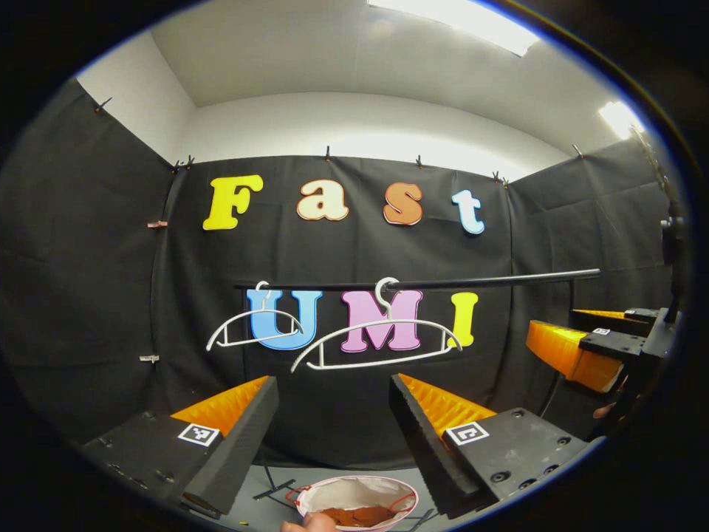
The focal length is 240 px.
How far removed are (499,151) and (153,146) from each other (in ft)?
8.04

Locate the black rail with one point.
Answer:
(451, 283)

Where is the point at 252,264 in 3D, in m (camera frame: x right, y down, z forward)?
(-0.435, -0.007, 0.950)

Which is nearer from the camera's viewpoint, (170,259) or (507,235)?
(170,259)

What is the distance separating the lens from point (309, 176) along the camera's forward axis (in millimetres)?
1077

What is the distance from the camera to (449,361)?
0.97m

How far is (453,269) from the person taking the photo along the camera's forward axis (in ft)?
3.44

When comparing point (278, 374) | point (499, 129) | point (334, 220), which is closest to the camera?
point (278, 374)

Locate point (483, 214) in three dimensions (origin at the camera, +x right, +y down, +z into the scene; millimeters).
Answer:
(696, -313, 1110)

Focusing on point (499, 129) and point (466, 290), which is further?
point (499, 129)

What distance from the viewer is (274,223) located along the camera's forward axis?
3.282 feet

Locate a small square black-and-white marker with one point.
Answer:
(199, 434)

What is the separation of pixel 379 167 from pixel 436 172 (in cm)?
30.7

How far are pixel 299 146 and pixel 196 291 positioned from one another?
1.05 meters

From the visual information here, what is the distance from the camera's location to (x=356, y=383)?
0.91 meters

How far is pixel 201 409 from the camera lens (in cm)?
8.0

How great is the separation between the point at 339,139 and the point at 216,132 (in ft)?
2.72

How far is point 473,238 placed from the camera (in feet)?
3.56

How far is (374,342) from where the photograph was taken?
95.3cm

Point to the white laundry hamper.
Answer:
(377,488)
